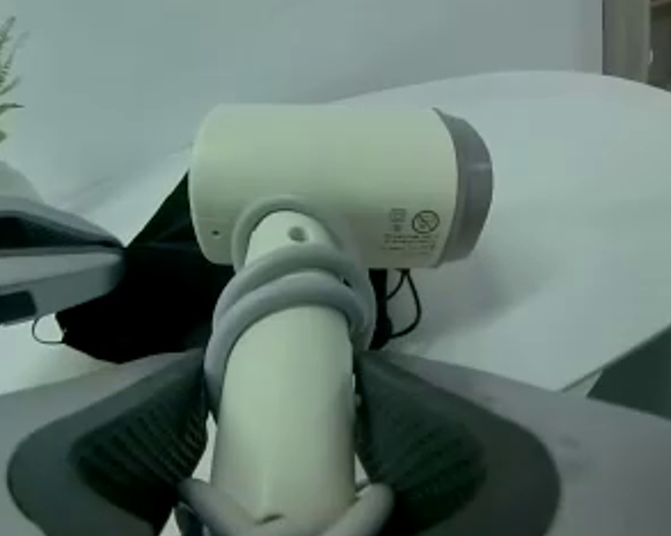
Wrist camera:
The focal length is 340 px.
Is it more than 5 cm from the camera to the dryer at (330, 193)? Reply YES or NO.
YES
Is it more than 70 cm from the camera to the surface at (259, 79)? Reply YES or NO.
NO
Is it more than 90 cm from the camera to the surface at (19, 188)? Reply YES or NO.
NO
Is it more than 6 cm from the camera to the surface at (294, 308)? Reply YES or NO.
YES
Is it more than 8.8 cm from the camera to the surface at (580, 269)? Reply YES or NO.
YES
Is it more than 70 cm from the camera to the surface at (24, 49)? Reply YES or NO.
NO
